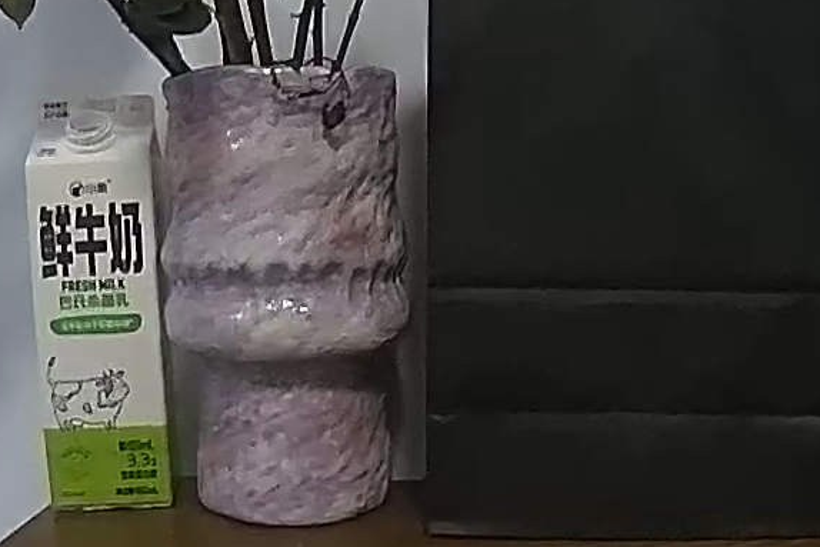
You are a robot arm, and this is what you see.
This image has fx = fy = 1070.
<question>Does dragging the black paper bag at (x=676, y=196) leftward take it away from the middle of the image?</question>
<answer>no</answer>
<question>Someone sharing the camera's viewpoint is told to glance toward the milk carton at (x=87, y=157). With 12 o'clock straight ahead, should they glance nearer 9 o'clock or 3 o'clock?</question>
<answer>9 o'clock</answer>
